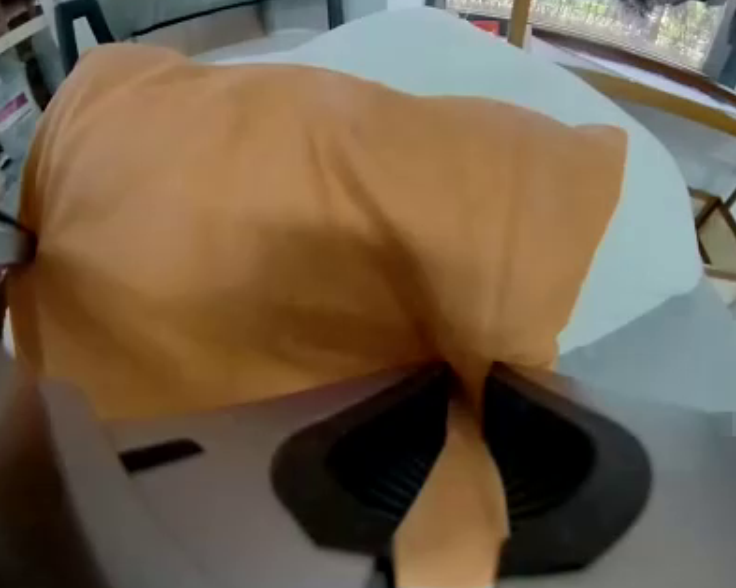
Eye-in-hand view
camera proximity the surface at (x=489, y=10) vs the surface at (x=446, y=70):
the surface at (x=446, y=70)
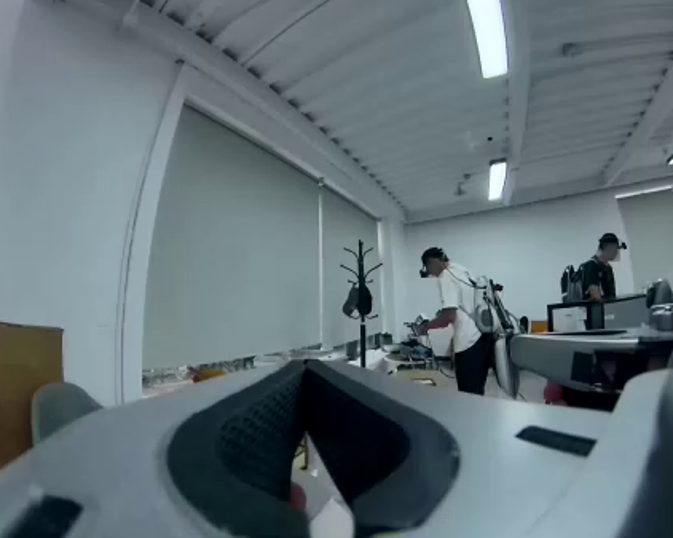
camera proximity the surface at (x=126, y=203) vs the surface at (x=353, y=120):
the surface at (x=126, y=203)
